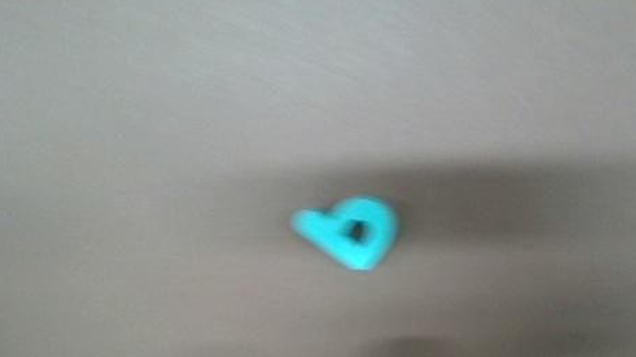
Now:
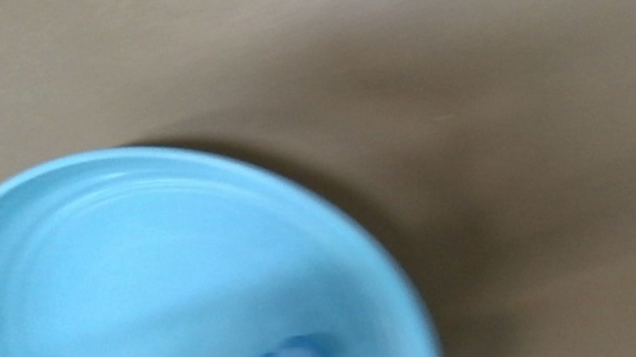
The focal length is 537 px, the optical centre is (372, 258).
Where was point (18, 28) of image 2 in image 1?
out of view
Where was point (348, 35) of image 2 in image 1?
out of view
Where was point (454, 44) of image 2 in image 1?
out of view
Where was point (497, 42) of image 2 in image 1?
out of view
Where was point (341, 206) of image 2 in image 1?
out of view
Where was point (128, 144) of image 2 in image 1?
out of view
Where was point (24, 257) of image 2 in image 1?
out of view
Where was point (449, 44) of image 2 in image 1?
out of view
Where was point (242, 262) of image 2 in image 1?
out of view
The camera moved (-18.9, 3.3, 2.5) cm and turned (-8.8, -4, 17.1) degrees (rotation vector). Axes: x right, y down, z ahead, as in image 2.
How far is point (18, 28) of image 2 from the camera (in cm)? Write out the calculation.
Match in image 1: out of view, so can't triangulate
Depth by eye ≈ 17.6 cm
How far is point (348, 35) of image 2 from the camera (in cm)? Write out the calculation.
Match in image 1: out of view, so can't triangulate
Depth by eye ≈ 17.6 cm
